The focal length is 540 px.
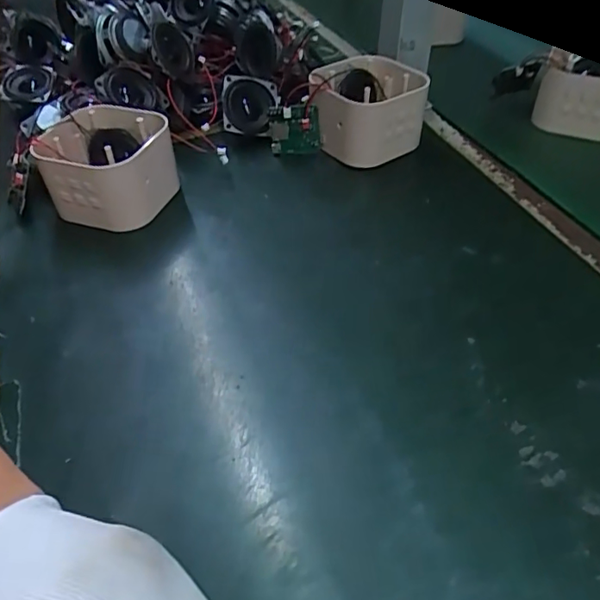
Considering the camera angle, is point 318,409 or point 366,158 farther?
point 366,158

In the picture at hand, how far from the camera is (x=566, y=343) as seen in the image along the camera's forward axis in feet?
1.097

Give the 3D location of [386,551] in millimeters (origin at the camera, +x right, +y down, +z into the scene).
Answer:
(40, 117, 252)

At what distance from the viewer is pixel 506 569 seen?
242mm

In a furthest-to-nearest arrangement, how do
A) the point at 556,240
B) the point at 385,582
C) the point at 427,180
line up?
the point at 427,180, the point at 556,240, the point at 385,582

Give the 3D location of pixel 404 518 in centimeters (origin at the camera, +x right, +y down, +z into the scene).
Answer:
(5.1, 10.6, 26.2)

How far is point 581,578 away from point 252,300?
9.54 inches

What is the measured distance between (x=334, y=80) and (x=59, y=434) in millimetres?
356

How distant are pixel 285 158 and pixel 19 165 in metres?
0.222

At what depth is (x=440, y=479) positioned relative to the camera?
274mm

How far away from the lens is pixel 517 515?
0.260 metres

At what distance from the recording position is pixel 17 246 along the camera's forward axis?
1.379 ft

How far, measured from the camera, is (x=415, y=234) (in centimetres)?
41.4

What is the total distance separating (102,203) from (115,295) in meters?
0.072

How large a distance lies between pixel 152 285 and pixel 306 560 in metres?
0.223

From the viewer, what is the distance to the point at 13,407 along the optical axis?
1.026 ft

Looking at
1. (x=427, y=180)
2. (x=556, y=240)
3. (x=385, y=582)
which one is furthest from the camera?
(x=427, y=180)

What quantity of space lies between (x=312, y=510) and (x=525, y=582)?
100 millimetres

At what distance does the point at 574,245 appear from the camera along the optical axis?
1.314ft

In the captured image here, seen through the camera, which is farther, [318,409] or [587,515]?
[318,409]

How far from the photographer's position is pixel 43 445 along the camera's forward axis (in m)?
0.294

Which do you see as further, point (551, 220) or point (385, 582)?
point (551, 220)

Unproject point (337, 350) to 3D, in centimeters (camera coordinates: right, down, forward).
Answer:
(2.4, 3.2, 34.0)
